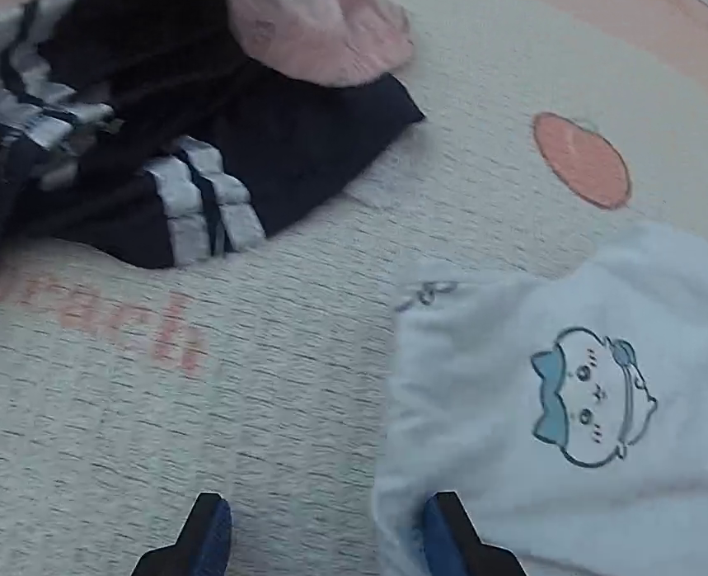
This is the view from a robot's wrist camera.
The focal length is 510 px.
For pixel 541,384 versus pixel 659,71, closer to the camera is pixel 541,384.
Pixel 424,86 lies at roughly 197 mm from the camera.
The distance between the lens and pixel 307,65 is 155 mm.
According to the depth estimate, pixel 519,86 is 213 mm from the camera.
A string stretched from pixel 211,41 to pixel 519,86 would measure 138 mm.
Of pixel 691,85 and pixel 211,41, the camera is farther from pixel 691,85.
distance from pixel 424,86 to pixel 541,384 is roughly 128 mm
